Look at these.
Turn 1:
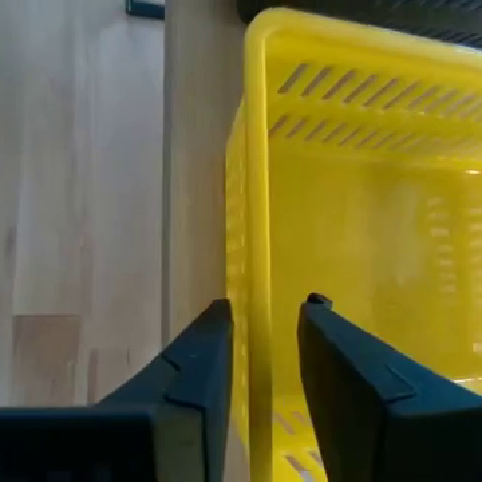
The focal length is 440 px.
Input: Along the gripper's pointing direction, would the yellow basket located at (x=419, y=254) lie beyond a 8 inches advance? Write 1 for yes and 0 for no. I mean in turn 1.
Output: 0
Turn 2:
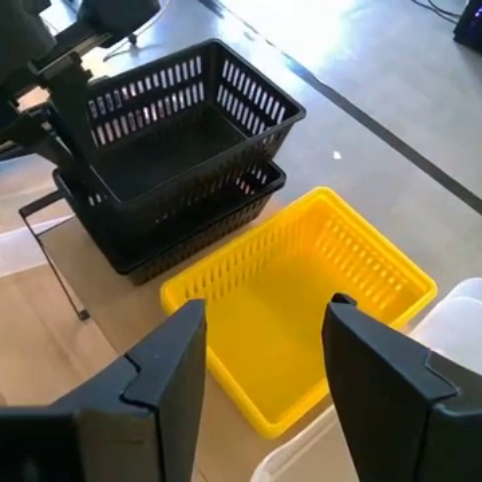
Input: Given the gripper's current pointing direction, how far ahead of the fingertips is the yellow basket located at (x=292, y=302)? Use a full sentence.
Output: Depth-wise, along the approach, the yellow basket located at (x=292, y=302) lies in front of the fingers by 8.5 inches.
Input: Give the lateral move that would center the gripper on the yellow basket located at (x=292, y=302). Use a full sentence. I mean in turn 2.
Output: The left-right offset of the yellow basket located at (x=292, y=302) with respect to the end effector is 1.7 inches right.
